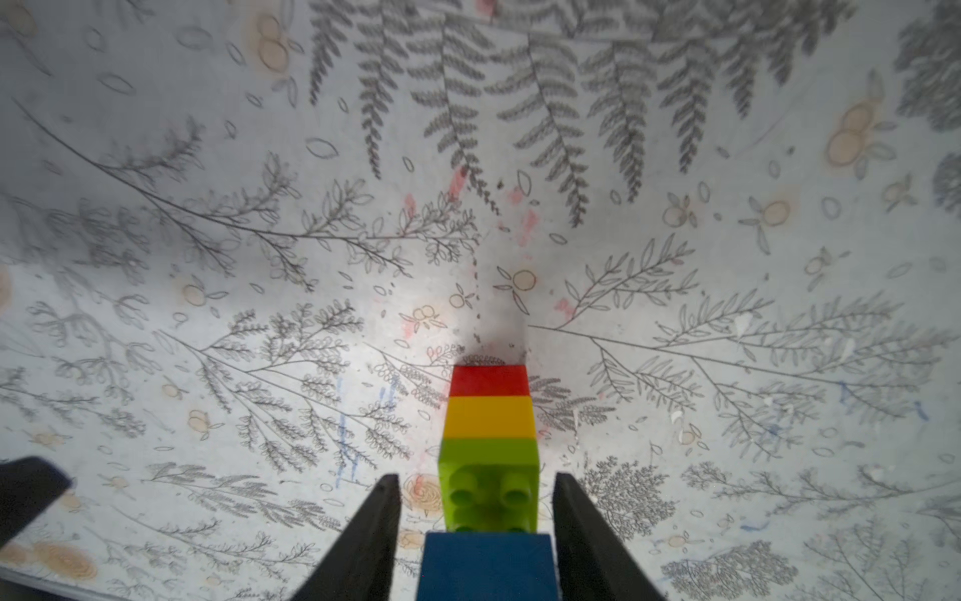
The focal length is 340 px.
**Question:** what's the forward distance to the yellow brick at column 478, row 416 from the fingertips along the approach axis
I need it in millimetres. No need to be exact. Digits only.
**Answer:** 27

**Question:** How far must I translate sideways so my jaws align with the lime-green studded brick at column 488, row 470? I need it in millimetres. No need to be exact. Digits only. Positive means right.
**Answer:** +3

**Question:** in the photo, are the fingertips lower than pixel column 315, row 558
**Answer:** no

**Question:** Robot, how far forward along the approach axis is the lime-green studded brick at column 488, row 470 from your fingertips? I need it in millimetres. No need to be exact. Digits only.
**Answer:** 8

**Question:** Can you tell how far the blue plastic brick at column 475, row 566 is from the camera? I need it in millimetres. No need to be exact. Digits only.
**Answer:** 80

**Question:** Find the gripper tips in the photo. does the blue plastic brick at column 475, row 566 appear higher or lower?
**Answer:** lower

